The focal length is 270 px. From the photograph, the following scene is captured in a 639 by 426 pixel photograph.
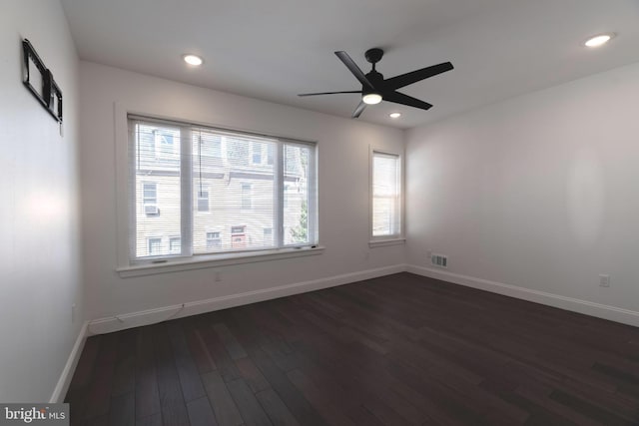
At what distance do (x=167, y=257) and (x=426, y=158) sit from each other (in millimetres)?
4333

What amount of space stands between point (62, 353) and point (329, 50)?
10.5 feet

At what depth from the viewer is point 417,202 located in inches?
197

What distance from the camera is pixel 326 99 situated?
362 centimetres

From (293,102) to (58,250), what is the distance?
2974 mm

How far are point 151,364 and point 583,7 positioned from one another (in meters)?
4.29

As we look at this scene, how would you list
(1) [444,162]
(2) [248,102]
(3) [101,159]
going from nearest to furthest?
(3) [101,159]
(2) [248,102]
(1) [444,162]

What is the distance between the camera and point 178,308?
10.1 ft

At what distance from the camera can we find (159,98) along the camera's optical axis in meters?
2.97

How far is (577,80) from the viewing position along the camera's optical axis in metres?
3.14

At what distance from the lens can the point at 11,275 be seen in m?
1.13

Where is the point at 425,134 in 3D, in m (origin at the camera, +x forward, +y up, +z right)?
(4.83, 1.42, 1.91)

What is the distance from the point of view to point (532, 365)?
7.00 ft

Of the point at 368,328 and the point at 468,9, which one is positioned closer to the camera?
the point at 468,9

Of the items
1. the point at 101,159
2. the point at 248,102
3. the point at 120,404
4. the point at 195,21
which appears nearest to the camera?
the point at 120,404

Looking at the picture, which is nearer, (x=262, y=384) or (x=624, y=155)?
(x=262, y=384)

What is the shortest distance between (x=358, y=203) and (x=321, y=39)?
268 cm

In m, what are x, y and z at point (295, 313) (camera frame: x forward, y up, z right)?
(3.18, -1.19, -0.29)

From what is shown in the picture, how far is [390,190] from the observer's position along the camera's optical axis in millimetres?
5102

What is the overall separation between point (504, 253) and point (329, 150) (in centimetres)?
296

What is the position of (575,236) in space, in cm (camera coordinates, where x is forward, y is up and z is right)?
(320, -29, 305)

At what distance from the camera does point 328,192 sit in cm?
423

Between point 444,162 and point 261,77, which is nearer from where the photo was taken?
point 261,77
